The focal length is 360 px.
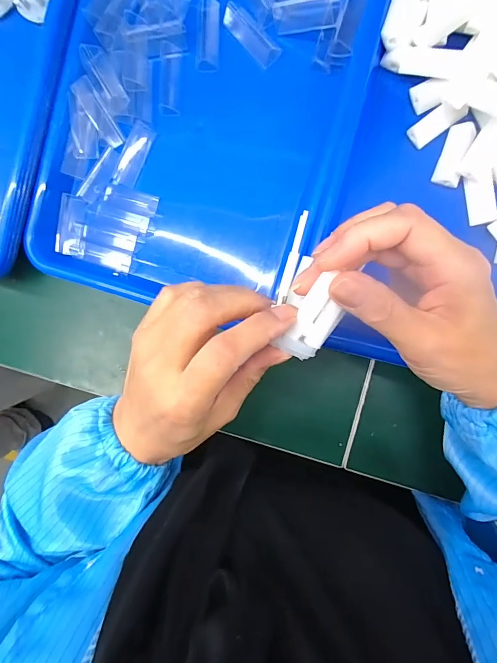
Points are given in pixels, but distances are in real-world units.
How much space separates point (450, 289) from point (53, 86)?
0.353m

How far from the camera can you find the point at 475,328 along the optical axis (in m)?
0.185

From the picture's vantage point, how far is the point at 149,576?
0.544 ft

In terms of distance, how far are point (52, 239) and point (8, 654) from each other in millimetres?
294

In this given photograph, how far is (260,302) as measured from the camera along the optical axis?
20.2cm

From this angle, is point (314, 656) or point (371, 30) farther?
point (371, 30)

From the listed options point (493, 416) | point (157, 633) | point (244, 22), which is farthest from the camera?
point (244, 22)

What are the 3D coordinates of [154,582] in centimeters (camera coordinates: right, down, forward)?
(-4.2, 11.2, 16.4)

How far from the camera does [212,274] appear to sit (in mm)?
334

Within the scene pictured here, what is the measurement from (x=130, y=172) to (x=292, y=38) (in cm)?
17.8

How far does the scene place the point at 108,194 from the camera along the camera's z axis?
337mm

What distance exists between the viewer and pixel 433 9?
0.276m

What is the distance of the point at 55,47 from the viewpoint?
0.306m

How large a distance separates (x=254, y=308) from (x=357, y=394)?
6.79 inches

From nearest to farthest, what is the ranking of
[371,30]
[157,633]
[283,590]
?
1. [157,633]
2. [283,590]
3. [371,30]

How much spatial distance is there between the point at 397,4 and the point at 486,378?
0.969ft

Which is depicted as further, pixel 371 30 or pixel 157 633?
pixel 371 30

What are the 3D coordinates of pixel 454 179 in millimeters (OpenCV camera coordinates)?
(165, -122, 290)

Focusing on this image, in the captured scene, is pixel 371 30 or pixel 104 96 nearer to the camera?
pixel 371 30

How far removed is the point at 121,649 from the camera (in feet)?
0.459

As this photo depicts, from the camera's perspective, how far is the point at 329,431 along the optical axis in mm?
332

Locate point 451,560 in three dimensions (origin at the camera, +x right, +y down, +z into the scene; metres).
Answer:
(0.113, 0.127, 0.202)

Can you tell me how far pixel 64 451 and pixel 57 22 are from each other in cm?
34.6
